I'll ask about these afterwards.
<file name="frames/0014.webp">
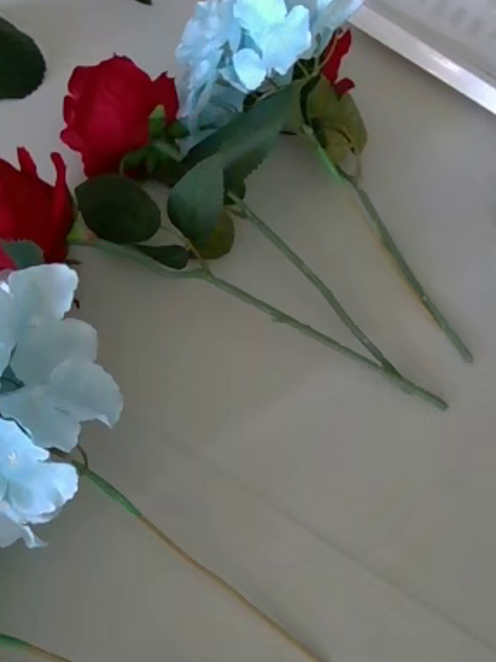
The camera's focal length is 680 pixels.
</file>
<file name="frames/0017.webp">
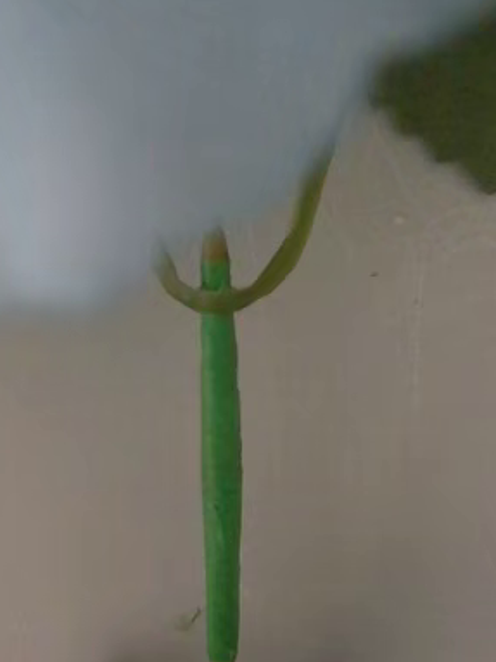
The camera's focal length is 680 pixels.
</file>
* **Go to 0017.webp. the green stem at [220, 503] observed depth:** 0.10 m
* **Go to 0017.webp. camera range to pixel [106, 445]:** 0.10 m
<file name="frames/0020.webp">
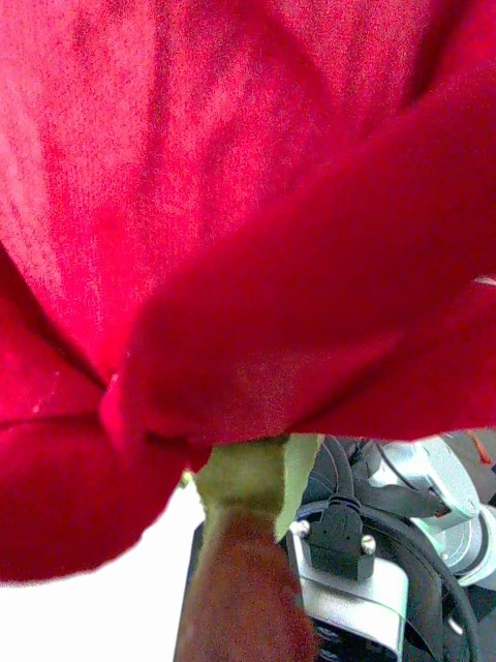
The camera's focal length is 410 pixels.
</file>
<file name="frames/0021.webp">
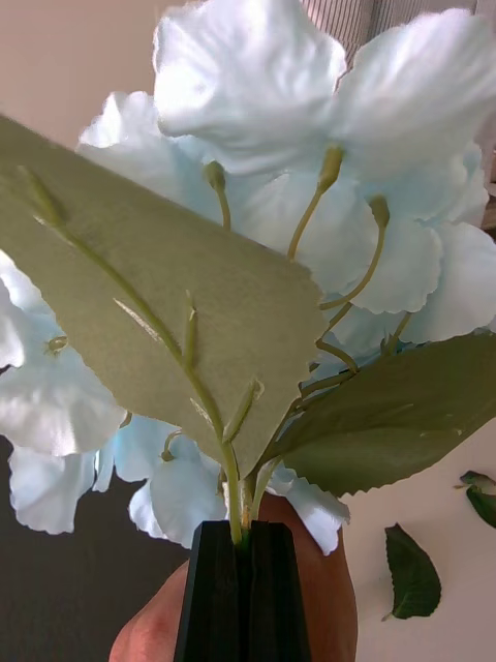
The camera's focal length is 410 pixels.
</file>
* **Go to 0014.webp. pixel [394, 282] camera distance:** 0.53 m
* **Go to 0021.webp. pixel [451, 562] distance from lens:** 0.47 m
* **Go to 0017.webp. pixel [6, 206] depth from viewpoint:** 0.10 m
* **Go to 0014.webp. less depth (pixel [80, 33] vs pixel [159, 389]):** pixel [159, 389]
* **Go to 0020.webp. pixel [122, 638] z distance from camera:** 0.49 m
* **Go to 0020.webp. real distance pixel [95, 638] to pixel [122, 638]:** 0.03 m
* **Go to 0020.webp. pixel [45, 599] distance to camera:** 0.48 m
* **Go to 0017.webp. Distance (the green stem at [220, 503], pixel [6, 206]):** 0.05 m
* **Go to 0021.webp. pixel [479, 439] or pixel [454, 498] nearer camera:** pixel [454, 498]
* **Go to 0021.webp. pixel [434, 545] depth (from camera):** 0.49 m
